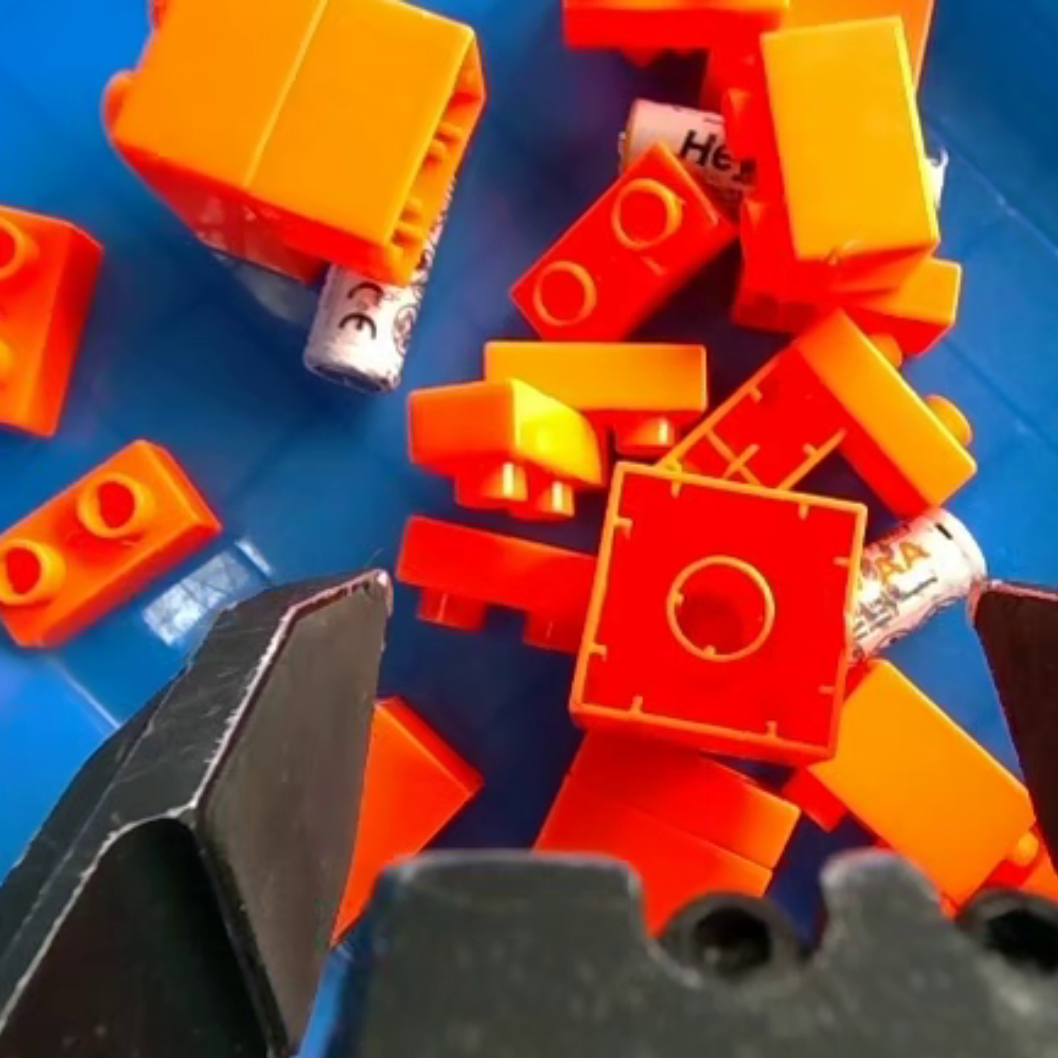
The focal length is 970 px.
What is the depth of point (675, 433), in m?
0.134
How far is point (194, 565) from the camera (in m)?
0.137
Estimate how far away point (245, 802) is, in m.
0.065
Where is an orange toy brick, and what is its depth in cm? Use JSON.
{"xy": [23, 282], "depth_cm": 13.1}
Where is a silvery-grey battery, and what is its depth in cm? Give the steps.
Pixel: (924, 568)
Edges: (878, 542), (925, 618)
Size in the image = √((925 - 878)² + (618 - 542)²) = 89 px
Real size ≈ 1.3 cm
Distance = focal length × real size / size in the image = 970 × 1.3 / 89 = 14.2 cm
